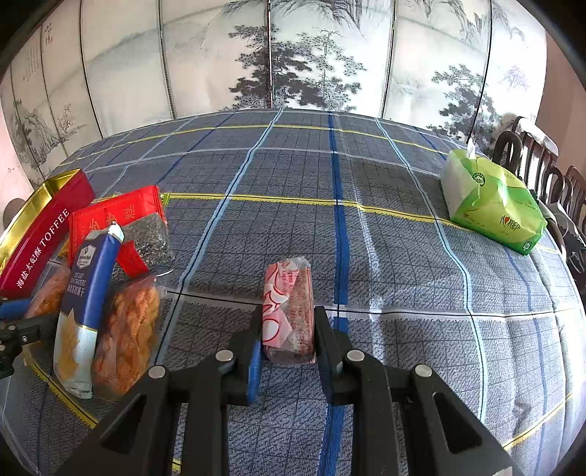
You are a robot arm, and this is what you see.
If two balls were rolled at equal speed straight from the camera, one to the red packet @ (129,207) and one to the small pink packet @ (288,296), which object would be hit later, the red packet @ (129,207) or the small pink packet @ (288,296)? The red packet.
Would a block dropped immediately to the image-right of the red packet @ (129,207) crowd the space between the red packet @ (129,207) and the small pink packet @ (288,296)? Yes.
Suppose the camera faces due south. Is the red packet @ (129,207) on the east or west side of the small pink packet @ (288,296)? East.
If your eyes travel up the frame, which of the small pink packet @ (288,296) or the red packet @ (129,207) is the final one they meet? The red packet.
